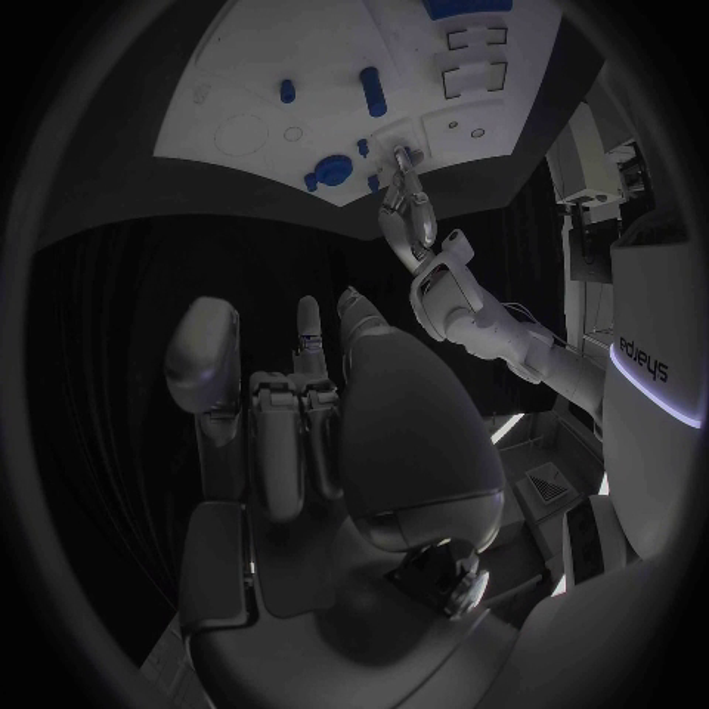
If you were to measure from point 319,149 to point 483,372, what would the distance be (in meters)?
1.35

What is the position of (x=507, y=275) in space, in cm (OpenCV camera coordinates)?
(103.0, -40.9, 102.3)

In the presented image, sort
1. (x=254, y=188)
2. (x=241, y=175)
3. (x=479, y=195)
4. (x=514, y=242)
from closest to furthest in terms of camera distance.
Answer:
(x=241, y=175), (x=254, y=188), (x=479, y=195), (x=514, y=242)

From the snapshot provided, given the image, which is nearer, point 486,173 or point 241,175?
point 241,175

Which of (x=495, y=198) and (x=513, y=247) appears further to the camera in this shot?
(x=513, y=247)

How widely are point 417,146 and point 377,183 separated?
0.10m

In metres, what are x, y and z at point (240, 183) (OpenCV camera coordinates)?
(-0.173, -0.213, 0.239)

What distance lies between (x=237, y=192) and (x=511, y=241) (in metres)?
1.49

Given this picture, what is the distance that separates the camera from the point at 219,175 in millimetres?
200

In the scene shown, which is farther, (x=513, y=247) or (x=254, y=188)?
(x=513, y=247)

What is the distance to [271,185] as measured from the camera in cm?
27.5

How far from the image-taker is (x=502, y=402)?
1.15 metres

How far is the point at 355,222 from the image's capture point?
1.889ft

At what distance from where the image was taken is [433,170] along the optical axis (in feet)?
1.04

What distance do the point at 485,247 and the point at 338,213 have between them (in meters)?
1.07

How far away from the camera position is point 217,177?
20.3cm

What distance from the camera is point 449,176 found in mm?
341

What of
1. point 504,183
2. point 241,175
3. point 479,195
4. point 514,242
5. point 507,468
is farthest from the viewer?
point 507,468

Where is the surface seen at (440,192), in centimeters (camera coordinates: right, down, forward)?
(24.2, -34.3, 43.1)

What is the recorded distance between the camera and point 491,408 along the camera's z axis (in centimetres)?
117.9

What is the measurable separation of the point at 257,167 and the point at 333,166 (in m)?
0.11

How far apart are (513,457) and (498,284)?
2.28 metres

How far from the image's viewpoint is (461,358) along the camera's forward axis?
115.9cm
